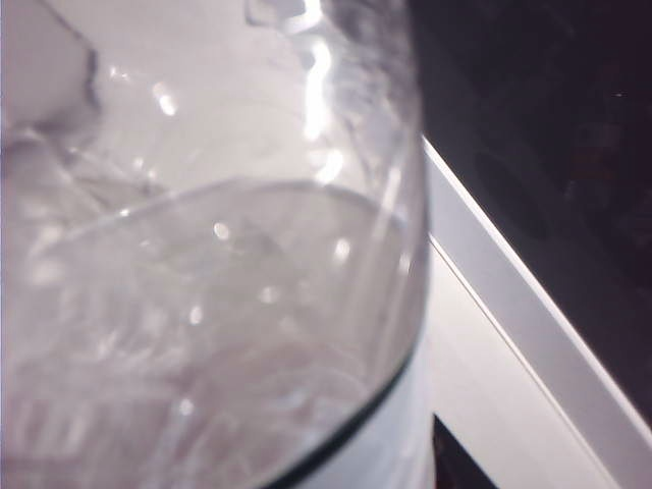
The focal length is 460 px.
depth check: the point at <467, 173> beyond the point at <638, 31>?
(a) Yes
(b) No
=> a
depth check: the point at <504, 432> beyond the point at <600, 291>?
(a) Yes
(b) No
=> b
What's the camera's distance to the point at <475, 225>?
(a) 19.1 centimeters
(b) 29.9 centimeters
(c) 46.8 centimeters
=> c
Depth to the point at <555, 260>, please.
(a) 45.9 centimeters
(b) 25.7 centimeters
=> a
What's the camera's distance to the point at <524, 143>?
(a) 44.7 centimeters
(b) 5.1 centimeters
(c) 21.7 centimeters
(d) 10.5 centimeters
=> a
